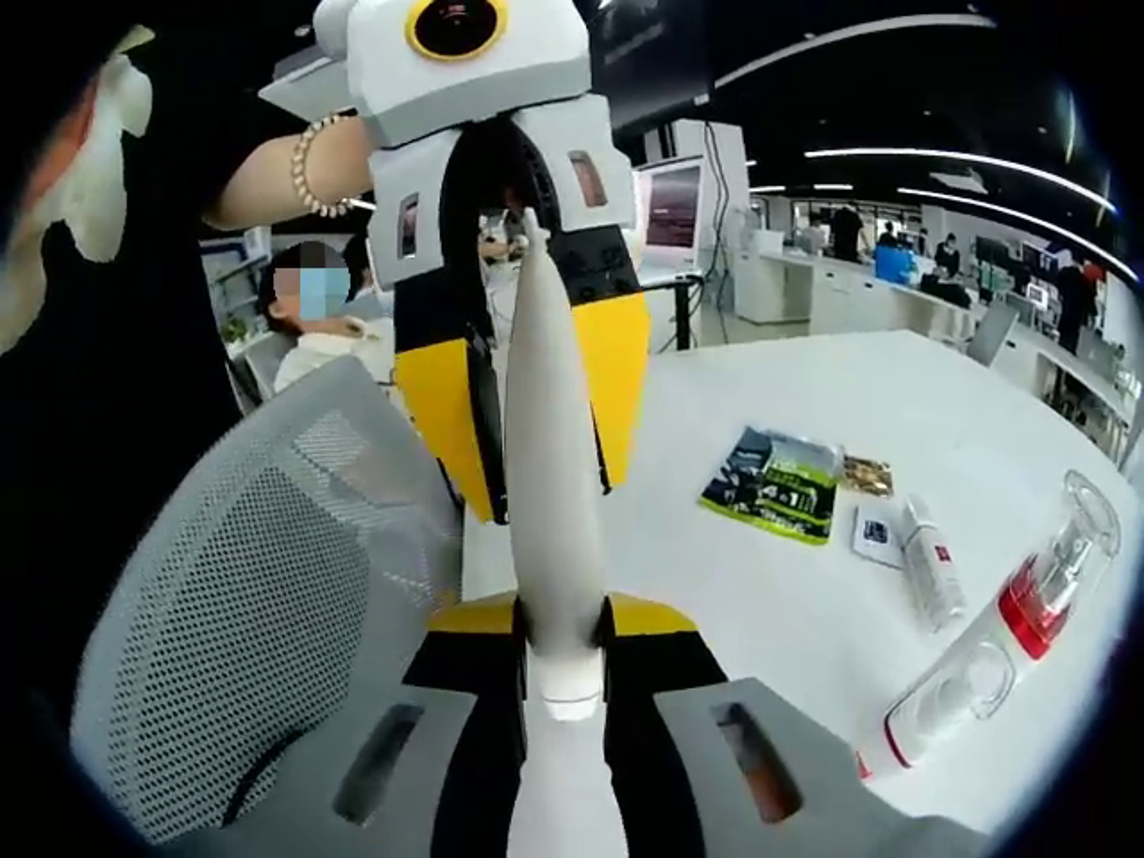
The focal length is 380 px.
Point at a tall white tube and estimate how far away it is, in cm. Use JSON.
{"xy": [549, 433], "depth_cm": 8.3}
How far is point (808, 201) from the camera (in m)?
3.822
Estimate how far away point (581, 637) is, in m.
0.093
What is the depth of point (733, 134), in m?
3.287
